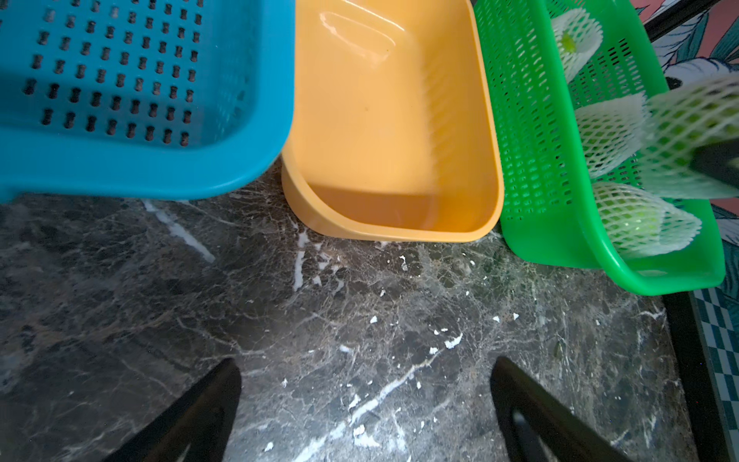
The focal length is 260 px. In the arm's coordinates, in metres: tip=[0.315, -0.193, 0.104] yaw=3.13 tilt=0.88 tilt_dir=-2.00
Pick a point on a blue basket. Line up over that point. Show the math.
Blue basket: pixel (147, 92)
Spot straight below the gripper: (304, 345)
Gap right in the picture ≈ -0.110 m
Gap up in the picture ≈ 0.144 m
Picture right, in the arm's axes = (cos(yaw), sin(yaw)) = (cos(3.13), sin(3.13)) = (-1.000, 0.012)
Picture up, in the arm's axes = (-sin(yaw), cos(yaw)) = (-0.012, -1.000)
Move = gap right * picture right + gap up * picture up = -0.110 * (-1.000, 0.012) + 0.144 * (-0.012, -1.000) = (0.108, -0.145) m
Target = tip + move = (0.315, -0.193) + (0.108, -0.145) = (0.423, -0.338) m
Length of the move = sqrt(0.108^2 + (-0.145)^2) = 0.181 m
Already lined up (within 0.02 m)? 0.181 >= 0.02, so no
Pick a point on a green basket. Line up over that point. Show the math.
Green basket: pixel (550, 220)
Spot straight below the gripper: (304, 345)
Gap right in the picture ≈ 0.185 m
Gap up in the picture ≈ 0.087 m
Picture right, in the arm's axes = (cos(yaw), sin(yaw)) = (cos(3.13), sin(3.13)) = (-1.000, 0.012)
Picture up, in the arm's axes = (-sin(yaw), cos(yaw)) = (-0.012, -1.000)
Move = gap right * picture right + gap up * picture up = 0.185 * (-1.000, 0.012) + 0.087 * (-0.012, -1.000) = (-0.186, -0.085) m
Target = tip + move = (0.315, -0.193) + (-0.186, -0.085) = (0.129, -0.278) m
Length of the move = sqrt((-0.186)^2 + (-0.085)^2) = 0.205 m
Already lined up (within 0.02 m)? 0.205 >= 0.02, so no
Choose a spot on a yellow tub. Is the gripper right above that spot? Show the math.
Yellow tub: pixel (391, 170)
Spot straight below the gripper: (304, 345)
Gap right in the picture ≈ 0.067 m
Gap up in the picture ≈ 0.132 m
Picture right, in the arm's axes = (cos(yaw), sin(yaw)) = (cos(3.13), sin(3.13)) = (-1.000, 0.012)
Picture up, in the arm's axes = (-sin(yaw), cos(yaw)) = (-0.012, -1.000)
Move = gap right * picture right + gap up * picture up = 0.067 * (-1.000, 0.012) + 0.132 * (-0.012, -1.000) = (-0.069, -0.131) m
Target = tip + move = (0.315, -0.193) + (-0.069, -0.131) = (0.246, -0.324) m
Length of the move = sqrt((-0.069)^2 + (-0.131)^2) = 0.148 m
Lined up (within 0.02 m)? 0.148 >= 0.02, so no
